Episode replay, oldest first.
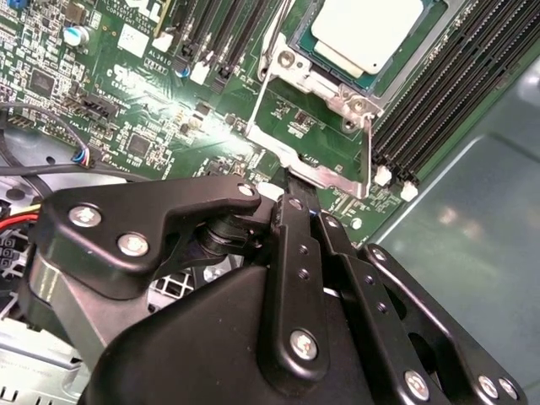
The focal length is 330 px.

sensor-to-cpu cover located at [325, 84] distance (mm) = 175
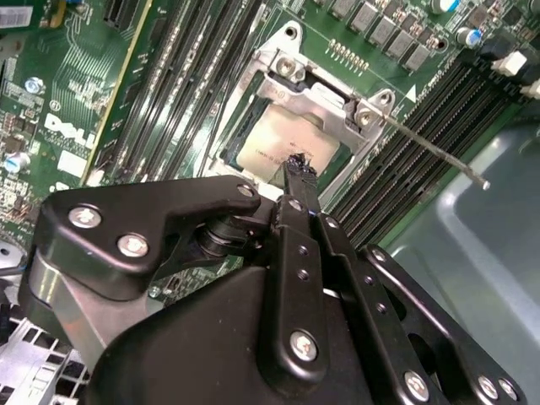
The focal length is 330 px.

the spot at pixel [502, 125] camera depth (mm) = 171
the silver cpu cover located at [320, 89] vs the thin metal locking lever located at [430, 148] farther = silver cpu cover
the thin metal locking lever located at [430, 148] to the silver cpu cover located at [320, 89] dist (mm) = 56
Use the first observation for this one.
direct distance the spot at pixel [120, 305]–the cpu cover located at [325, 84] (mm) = 148
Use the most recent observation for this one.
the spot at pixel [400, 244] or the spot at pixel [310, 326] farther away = spot at pixel [400, 244]
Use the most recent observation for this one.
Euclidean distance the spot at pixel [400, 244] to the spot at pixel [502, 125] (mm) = 84
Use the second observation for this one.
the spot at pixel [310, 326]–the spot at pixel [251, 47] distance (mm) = 127
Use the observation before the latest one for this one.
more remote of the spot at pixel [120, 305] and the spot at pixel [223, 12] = spot at pixel [223, 12]
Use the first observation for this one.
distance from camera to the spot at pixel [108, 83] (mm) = 180
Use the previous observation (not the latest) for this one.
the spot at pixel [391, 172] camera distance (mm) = 197
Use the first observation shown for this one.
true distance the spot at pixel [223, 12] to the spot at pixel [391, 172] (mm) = 126
